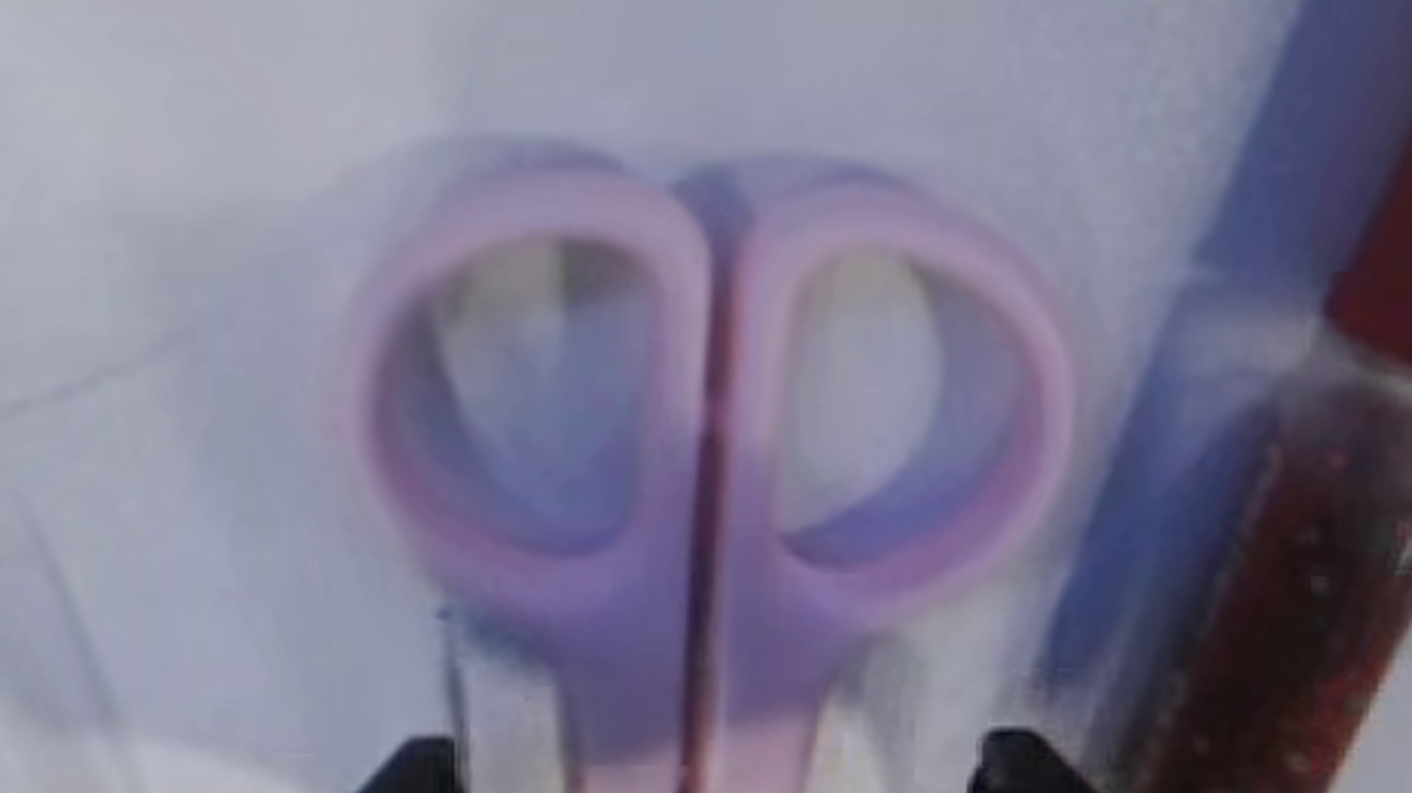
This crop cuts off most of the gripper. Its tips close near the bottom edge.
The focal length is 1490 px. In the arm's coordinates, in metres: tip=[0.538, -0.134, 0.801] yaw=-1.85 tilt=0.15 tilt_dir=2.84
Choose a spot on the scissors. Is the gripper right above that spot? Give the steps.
Scissors: at (696, 626)
Spot straight below the gripper: (710, 777)
Gap right in the picture ≈ -0.001 m
Gap up in the picture ≈ 0.014 m
Picture right, in the arm's axes = (cos(yaw), sin(yaw)) = (cos(-1.85), sin(-1.85)) = (-0.276, -0.961)
Picture up, in the arm's axes = (-sin(yaw), cos(yaw)) = (0.961, -0.276)
Move = gap right × picture right + gap up × picture up = -0.001 × (-0.276, -0.961) + 0.014 × (0.961, -0.276) = (0.014, -0.003) m
Goal = tip + move = (0.538, -0.134) + (0.014, -0.003) = (0.552, -0.137) m
Distance to move = √(0.014² + (-0.003)²) = 0.014 m
Lined up (within 0.02 m)? 0.014 < 0.02, so yes
